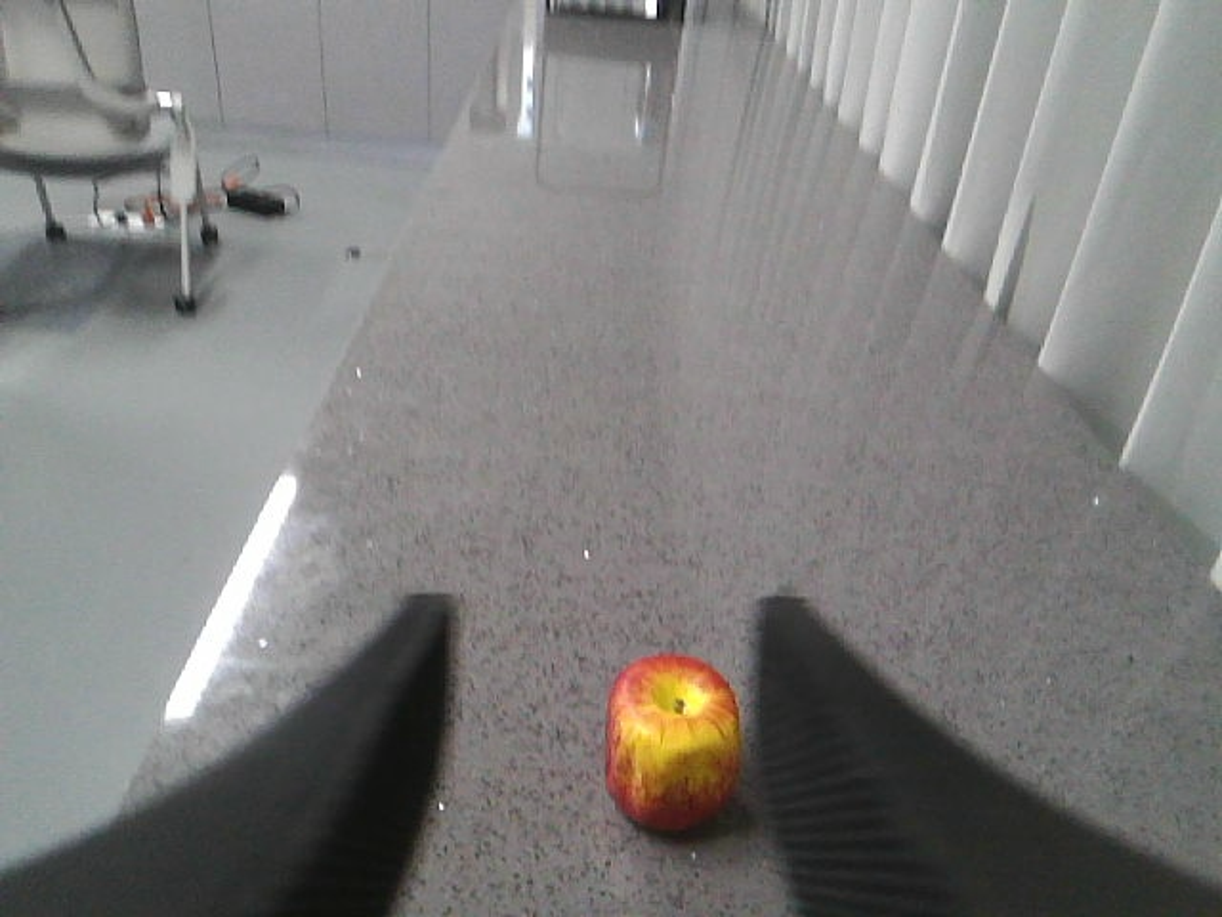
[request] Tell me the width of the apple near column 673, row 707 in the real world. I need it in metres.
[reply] 0.062
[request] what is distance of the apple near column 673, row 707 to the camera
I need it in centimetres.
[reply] 44.2
